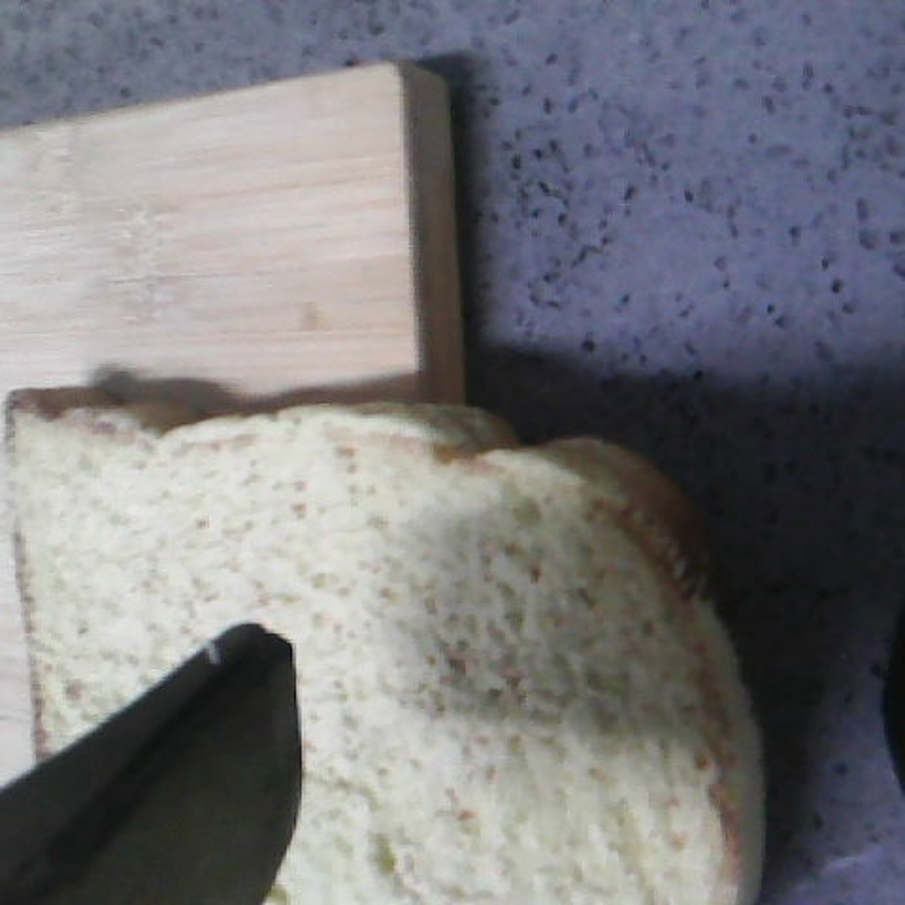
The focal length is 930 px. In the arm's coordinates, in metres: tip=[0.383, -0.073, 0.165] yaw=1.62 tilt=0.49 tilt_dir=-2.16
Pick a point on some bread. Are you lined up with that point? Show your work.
Bread: at (528, 730)
Going straight down, the gripper lands at: (651, 634)
Offset right in the image ≈ -0.021 m
Offset up in the image ≈ -0.018 m
Image right, in the arm's axes = (cos(yaw), sin(yaw)) = (cos(1.62), sin(1.62)) = (-0.049, 0.999)
Image up, in the arm's axes = (-sin(yaw), cos(yaw)) = (-0.999, -0.049)
Move = offset right × image right + offset up × image up = -0.021 × (-0.049, 0.999) + (-0.018) × (-0.999, -0.049) = (0.019, -0.020) m
Goal = tip + move = (0.383, -0.073) + (0.019, -0.020) = (0.402, -0.093) m
Length of the move = √(0.019² + (-0.020)²) = 0.028 m
Lined up (within 0.02 m)? 0.028 ≥ 0.02, so no
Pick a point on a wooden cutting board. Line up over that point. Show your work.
Wooden cutting board: at (230, 249)
Going straight down, the gripper lands at: (651, 634)
Offset right in the image ≈ -0.087 m
Offset up in the image ≈ 0.063 m
Image right, in the arm's axes = (cos(yaw), sin(yaw)) = (cos(1.62), sin(1.62)) = (-0.049, 0.999)
Image up, in the arm's axes = (-sin(yaw), cos(yaw)) = (-0.999, -0.049)
Move = offset right × image right + offset up × image up = -0.087 × (-0.049, 0.999) + 0.063 × (-0.999, -0.049) = (-0.059, -0.090) m
Goal = tip + move = (0.383, -0.073) + (-0.059, -0.090) = (0.324, -0.163) m
Length of the move = √((-0.059)² + (-0.090)²) = 0.108 m
Already lined up (within 0.02 m)? 0.108 ≥ 0.02, so no
